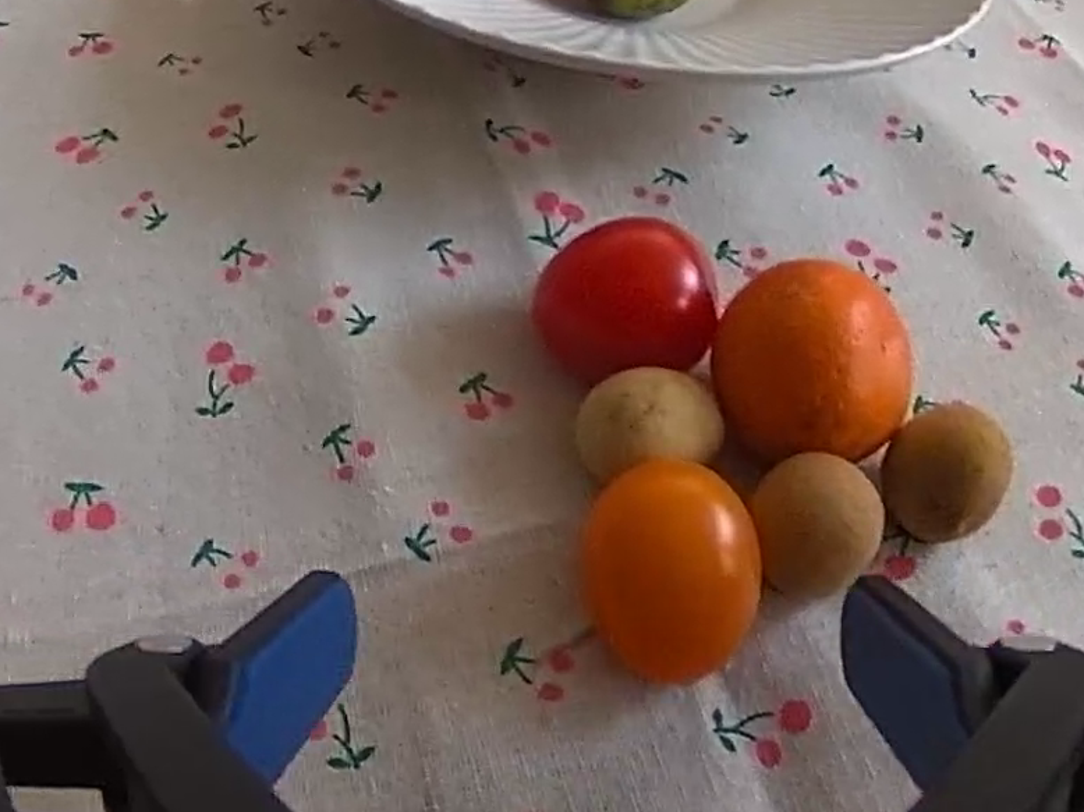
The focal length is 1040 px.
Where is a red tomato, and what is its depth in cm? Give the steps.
Pixel: (627, 294)
Edge pixels: (532, 312), (714, 285)
Span in the image = sqrt((714 - 532)^2 + (312 - 285)^2) = 184 px
Physical span ≈ 3.7 cm
Distance = focal length * physical span / span in the image = 1040 * 3.7 / 184 = 20.9 cm
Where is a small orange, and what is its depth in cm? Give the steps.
Pixel: (813, 350)
Edge pixels: (711, 365), (911, 356)
Span in the image = sqrt((911 - 711)^2 + (365 - 356)^2) = 200 px
Physical span ≈ 3.9 cm
Distance = focal length * physical span / span in the image = 1040 * 3.9 / 200 = 20.3 cm
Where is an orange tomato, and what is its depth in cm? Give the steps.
Pixel: (666, 557)
Edge pixels: (670, 460), (670, 684)
Span in the image = 684 - 460 = 224 px
Physical span ≈ 3.8 cm
Distance = focal length * physical span / span in the image = 1040 * 3.8 / 224 = 17.6 cm
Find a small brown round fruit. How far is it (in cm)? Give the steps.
Pixel: (945, 477)
Edge pixels: (895, 523), (997, 422)
Span in the image = sqrt((997 - 895)^2 + (523 - 422)^2) = 144 px
Physical span ≈ 2.8 cm
Distance = focal length * physical span / span in the image = 1040 * 2.8 / 144 = 20.2 cm
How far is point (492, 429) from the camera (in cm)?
20.7
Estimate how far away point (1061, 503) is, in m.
0.209
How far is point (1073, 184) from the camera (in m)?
0.282
